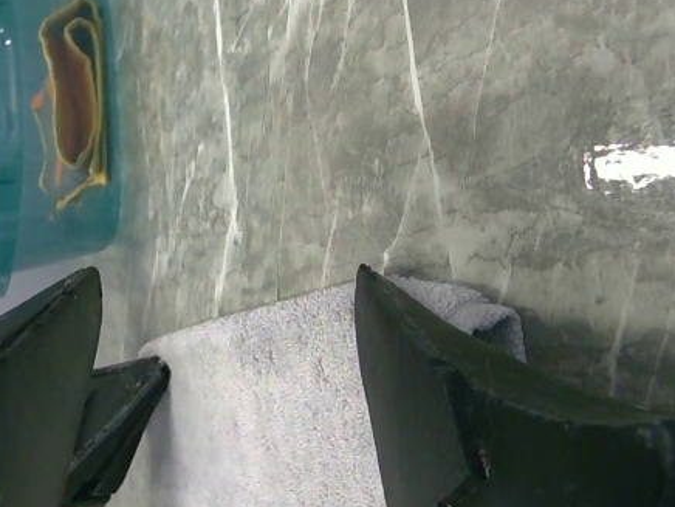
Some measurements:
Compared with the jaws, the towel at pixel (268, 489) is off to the right.
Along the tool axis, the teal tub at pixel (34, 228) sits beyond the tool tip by 14.7 centimeters.
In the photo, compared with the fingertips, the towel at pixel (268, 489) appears lower.
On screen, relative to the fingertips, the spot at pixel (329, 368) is lower.
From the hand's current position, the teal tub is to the left.
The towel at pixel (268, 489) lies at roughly 21.6 centimeters from the camera.
